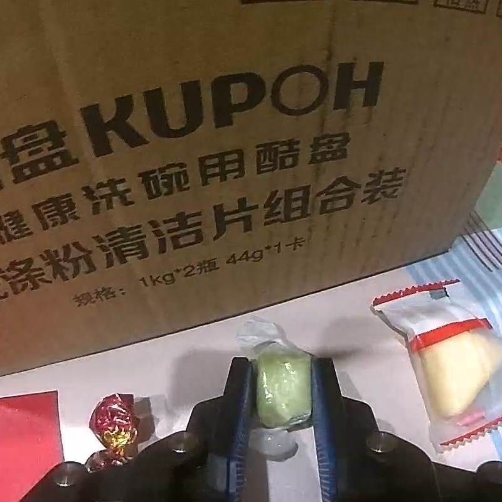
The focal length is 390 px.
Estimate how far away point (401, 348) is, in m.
0.132
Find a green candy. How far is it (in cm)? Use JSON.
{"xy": [283, 373], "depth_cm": 11.5}
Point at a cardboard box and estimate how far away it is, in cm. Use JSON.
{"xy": [98, 96], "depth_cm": 5.9}
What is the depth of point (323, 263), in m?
0.130
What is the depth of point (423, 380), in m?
0.120
